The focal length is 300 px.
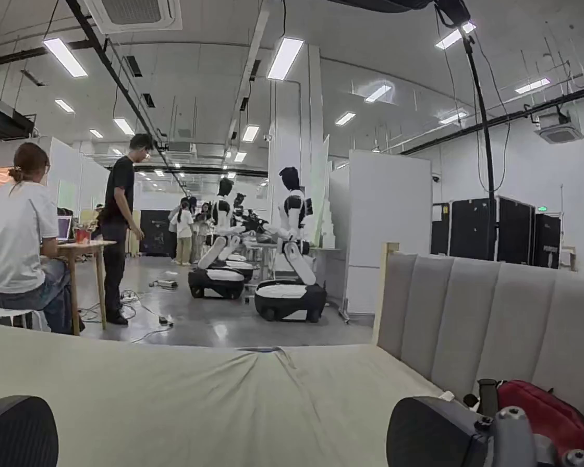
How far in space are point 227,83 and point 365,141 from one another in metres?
3.825

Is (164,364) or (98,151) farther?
(98,151)

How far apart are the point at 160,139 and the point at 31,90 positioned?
392.7 centimetres

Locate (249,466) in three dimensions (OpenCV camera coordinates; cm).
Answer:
(-4.9, 38.4, 38.8)

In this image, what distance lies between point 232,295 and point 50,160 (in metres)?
5.527

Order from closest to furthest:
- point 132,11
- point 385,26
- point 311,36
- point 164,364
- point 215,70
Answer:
point 164,364, point 132,11, point 385,26, point 311,36, point 215,70

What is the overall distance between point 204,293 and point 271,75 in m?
3.546

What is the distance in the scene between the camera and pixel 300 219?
2883 millimetres

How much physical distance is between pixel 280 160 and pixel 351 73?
307.2cm

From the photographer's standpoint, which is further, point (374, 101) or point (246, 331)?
point (374, 101)

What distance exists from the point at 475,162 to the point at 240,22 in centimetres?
581.6

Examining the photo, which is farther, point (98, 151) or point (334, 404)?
point (98, 151)

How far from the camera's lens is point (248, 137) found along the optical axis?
696.2 cm

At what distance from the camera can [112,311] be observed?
2.189 m

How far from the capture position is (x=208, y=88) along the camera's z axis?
6810mm

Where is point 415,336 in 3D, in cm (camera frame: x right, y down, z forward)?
(38.6, 29.9, 83.1)

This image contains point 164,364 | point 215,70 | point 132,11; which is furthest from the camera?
point 215,70

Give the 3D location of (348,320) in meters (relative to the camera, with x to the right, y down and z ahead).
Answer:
(0.600, 0.868, 2.943)

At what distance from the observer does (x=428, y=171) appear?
3.098 m

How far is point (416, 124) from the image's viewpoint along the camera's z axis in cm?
761.2

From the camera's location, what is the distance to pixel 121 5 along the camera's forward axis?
216.4 centimetres

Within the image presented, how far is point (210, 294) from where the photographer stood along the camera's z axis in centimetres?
353.2

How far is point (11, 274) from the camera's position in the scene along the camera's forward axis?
0.896m
